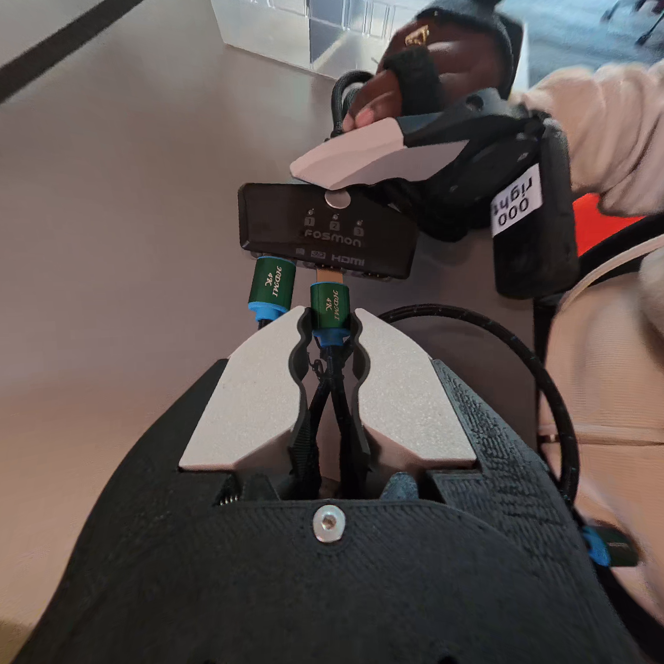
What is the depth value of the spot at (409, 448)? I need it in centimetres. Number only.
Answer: 7
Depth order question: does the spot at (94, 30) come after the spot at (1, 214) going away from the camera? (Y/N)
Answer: Y
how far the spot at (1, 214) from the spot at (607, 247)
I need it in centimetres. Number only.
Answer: 56
